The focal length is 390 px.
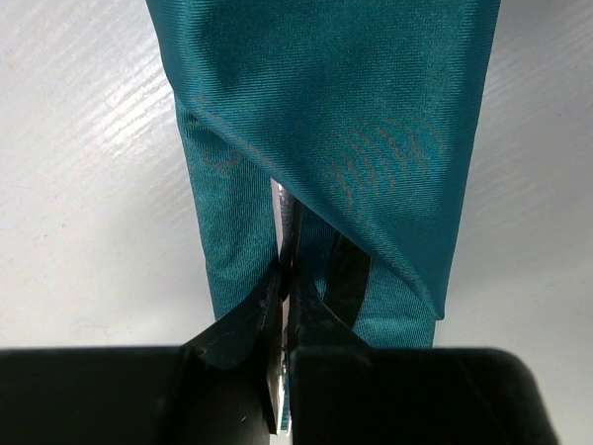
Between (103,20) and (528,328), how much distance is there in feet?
0.654

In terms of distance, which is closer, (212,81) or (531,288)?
(212,81)

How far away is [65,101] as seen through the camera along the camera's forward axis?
0.129m

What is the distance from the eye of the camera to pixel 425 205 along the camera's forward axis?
123mm

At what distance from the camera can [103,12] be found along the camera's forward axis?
114 mm

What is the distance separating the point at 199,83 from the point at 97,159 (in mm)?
56

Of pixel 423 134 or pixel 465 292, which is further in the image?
pixel 465 292

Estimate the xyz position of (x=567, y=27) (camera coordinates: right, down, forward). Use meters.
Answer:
(0.076, -0.054, 0.107)

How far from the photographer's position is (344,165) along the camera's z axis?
0.391ft

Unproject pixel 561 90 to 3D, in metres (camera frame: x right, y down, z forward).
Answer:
(0.080, -0.040, 0.115)

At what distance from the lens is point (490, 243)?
14.6 cm

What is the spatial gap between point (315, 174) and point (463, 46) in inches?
2.11

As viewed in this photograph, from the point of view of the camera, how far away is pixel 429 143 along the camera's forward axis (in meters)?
0.117

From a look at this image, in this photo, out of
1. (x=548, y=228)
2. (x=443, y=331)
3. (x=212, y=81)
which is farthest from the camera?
(x=443, y=331)

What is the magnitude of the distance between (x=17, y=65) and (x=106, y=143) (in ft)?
0.109

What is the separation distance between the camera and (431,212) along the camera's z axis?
0.125 metres

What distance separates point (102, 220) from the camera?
0.501 ft

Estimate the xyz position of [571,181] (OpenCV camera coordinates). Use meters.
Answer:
(0.094, -0.014, 0.130)

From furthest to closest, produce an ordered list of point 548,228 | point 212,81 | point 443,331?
point 443,331
point 548,228
point 212,81

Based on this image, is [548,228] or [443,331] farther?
[443,331]

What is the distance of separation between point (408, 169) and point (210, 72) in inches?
2.53

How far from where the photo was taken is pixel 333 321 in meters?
0.089

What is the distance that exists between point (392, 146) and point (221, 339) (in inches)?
2.95
